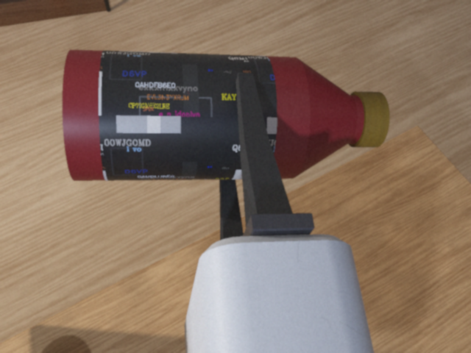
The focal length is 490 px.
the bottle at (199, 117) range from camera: 21.7 cm
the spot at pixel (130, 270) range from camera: 136.1 cm
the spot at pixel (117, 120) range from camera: 21.1 cm
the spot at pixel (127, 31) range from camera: 180.3 cm
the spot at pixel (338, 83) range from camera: 169.0 cm
